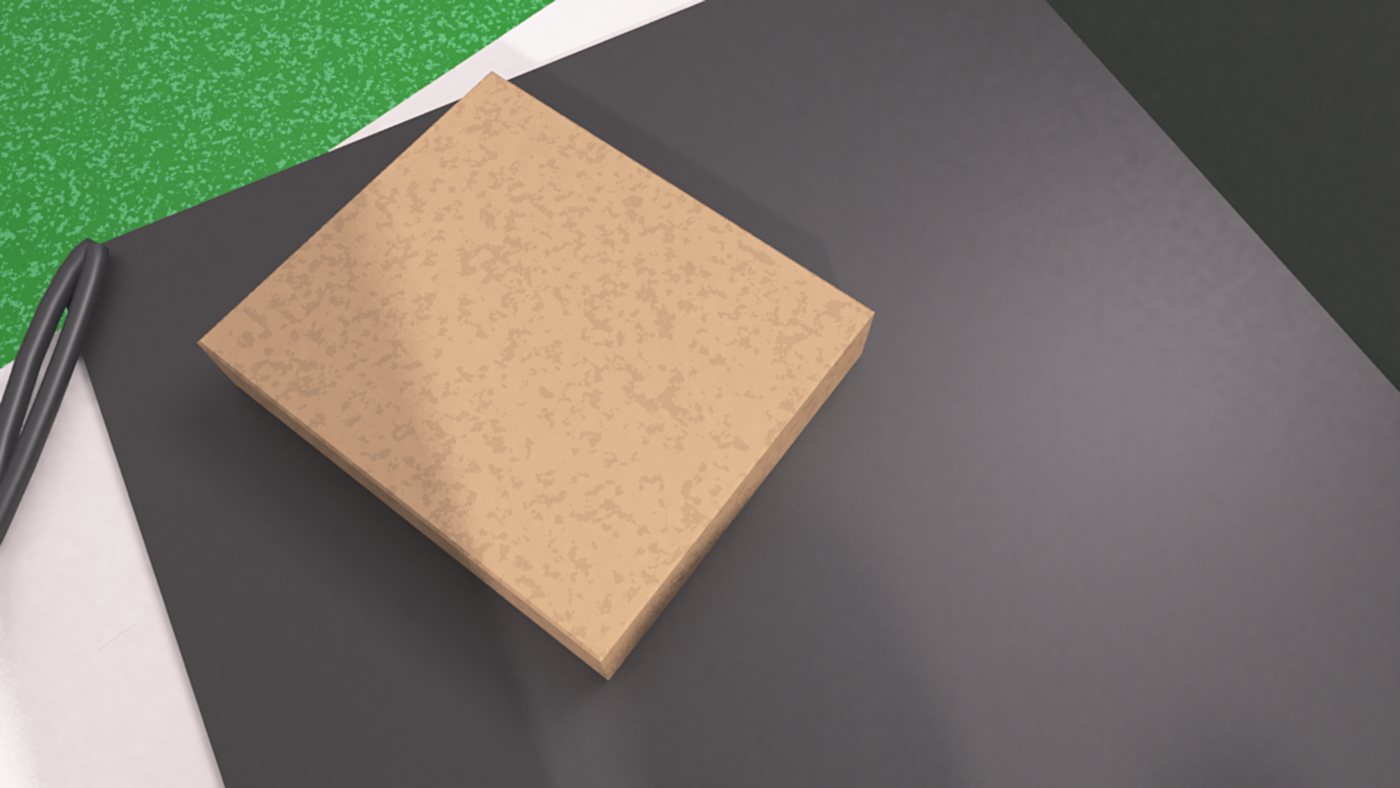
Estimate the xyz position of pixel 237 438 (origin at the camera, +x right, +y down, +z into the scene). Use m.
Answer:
(-0.127, 0.012, 0.287)

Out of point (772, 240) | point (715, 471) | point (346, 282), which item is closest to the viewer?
point (715, 471)

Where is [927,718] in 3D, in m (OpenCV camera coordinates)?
(0.056, 0.080, 0.257)

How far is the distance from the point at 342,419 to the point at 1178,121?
581 mm

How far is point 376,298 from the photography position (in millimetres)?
276

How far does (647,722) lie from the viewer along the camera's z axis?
25.6cm

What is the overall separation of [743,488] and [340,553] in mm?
107

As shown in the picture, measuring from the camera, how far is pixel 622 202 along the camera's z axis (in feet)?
0.948

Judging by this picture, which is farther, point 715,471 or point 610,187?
point 610,187

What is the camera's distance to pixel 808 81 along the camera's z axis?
1.117 ft

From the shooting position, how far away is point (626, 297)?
276 millimetres

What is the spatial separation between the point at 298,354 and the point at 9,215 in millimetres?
1075

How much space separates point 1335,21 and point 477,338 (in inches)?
19.75

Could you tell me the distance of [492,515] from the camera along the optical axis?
0.251 meters

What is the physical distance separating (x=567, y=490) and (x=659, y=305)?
5.6cm

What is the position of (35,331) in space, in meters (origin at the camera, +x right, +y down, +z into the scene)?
(-0.186, -0.018, 0.293)

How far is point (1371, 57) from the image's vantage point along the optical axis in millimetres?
537

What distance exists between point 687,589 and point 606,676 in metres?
0.031

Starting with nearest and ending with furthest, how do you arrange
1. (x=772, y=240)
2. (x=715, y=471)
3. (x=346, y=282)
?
(x=715, y=471)
(x=346, y=282)
(x=772, y=240)

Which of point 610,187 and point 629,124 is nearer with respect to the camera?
point 610,187

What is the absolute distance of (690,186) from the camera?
32.3 centimetres

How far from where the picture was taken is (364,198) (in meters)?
0.289
